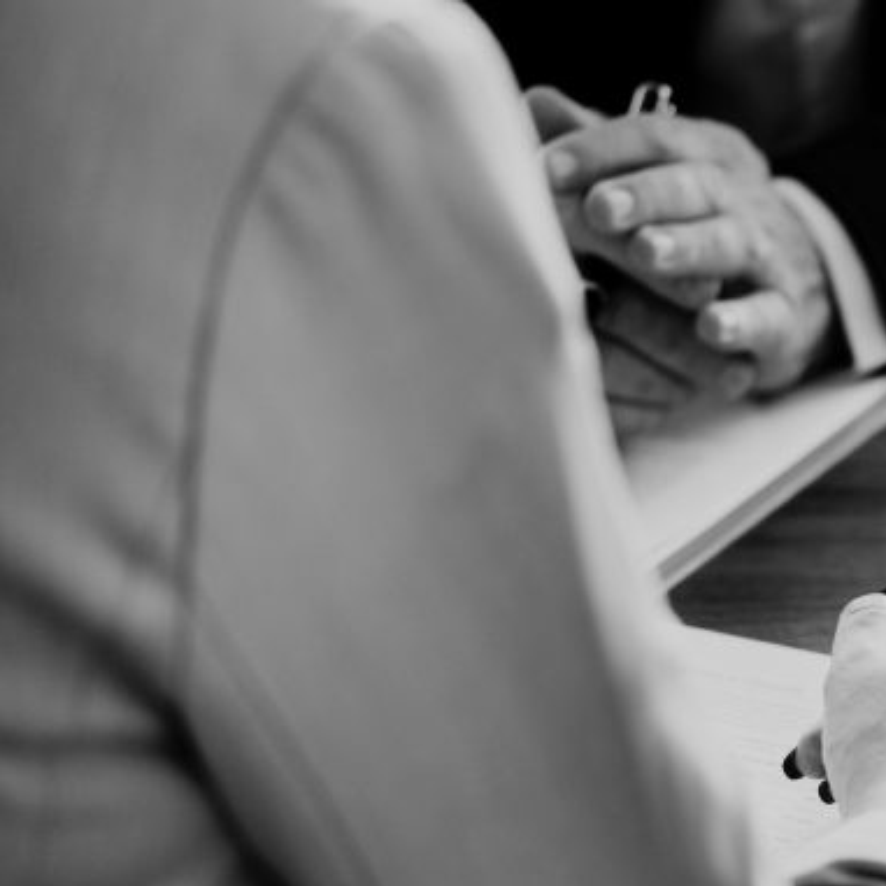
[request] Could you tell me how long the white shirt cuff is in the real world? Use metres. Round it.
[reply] 0.1
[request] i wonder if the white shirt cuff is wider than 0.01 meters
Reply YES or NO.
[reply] YES
